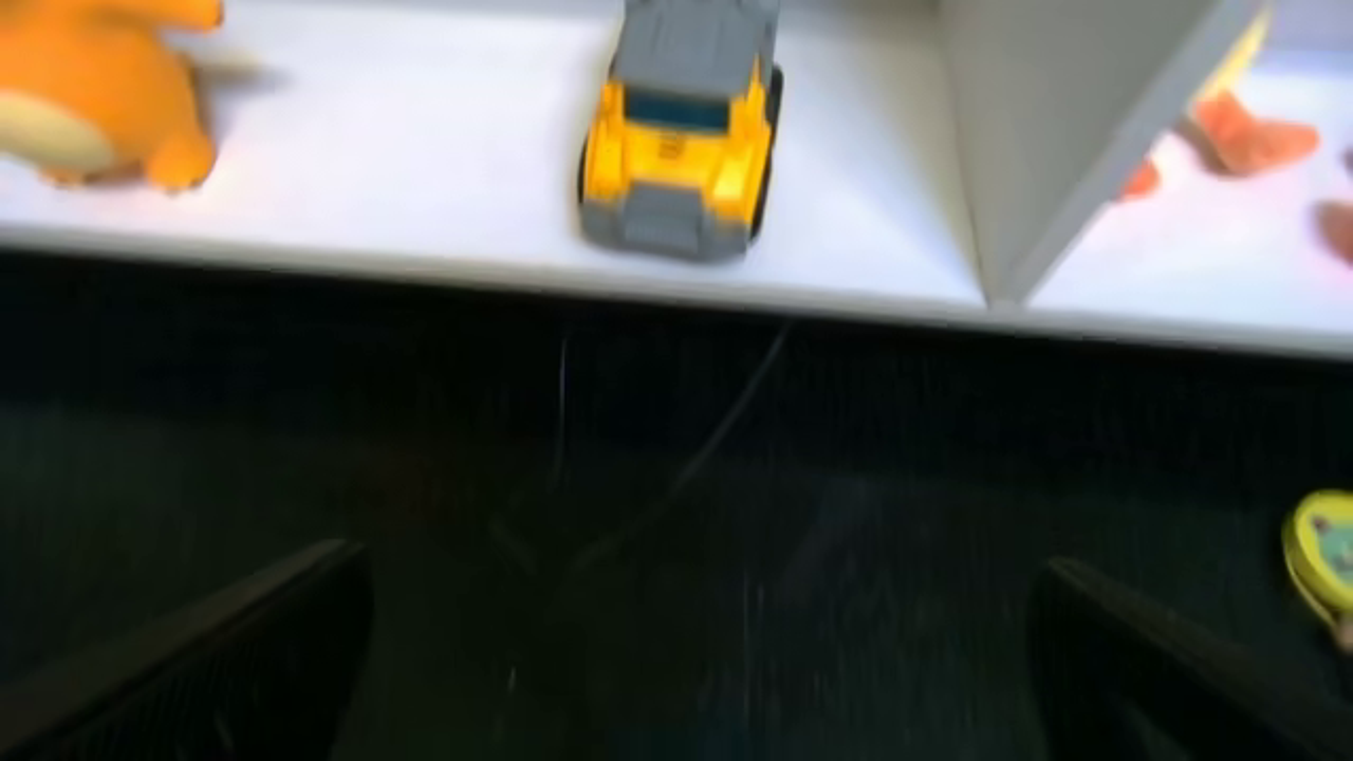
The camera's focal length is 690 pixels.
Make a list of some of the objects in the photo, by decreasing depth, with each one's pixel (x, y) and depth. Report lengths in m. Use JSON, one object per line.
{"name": "orange toy figure", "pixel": [1242, 142], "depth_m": 0.259}
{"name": "orange toy figure", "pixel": [89, 89], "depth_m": 0.211}
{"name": "yellow toy truck", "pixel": [677, 157], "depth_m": 0.206}

